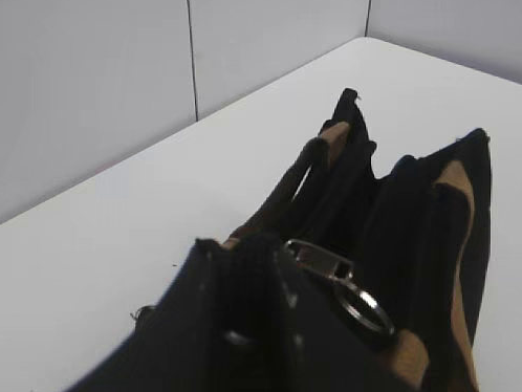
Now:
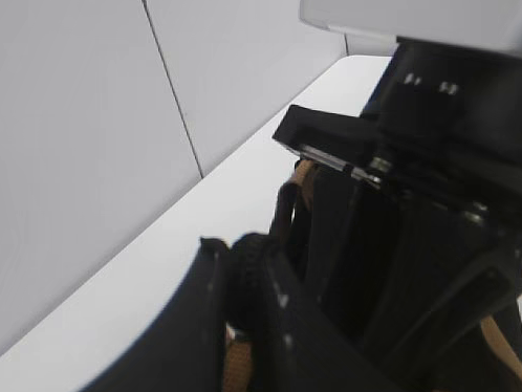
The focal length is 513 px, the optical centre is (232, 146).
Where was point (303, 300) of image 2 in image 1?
on the gripper
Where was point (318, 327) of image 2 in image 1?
on the gripper
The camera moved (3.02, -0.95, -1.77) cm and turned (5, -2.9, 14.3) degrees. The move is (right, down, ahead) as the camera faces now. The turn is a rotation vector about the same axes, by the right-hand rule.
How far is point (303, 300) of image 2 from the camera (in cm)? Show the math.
Same point in image 1: it moves with the camera, so can't triangulate
Estimated depth ≈ 9.1 cm
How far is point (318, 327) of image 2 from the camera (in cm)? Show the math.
Same point in image 1: it moves with the camera, so can't triangulate
Estimated depth ≈ 8.2 cm
